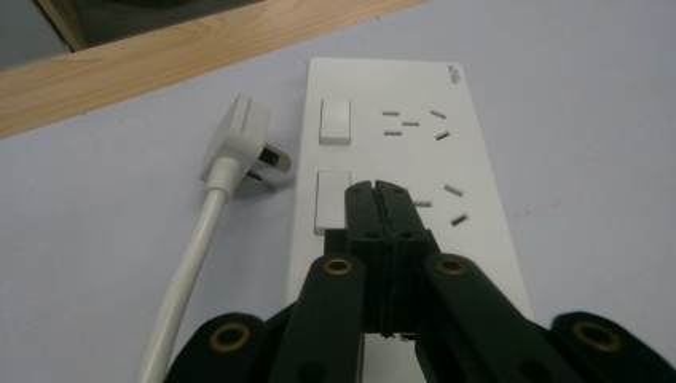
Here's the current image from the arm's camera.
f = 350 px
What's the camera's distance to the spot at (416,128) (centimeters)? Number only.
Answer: 16.3
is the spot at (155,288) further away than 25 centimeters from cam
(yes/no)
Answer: No
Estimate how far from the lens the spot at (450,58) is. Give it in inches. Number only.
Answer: 9.2
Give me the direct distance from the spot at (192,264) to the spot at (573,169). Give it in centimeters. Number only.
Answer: 19.1
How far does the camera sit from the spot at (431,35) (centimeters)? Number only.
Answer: 24.7
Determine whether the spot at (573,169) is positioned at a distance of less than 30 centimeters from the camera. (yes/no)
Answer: Yes
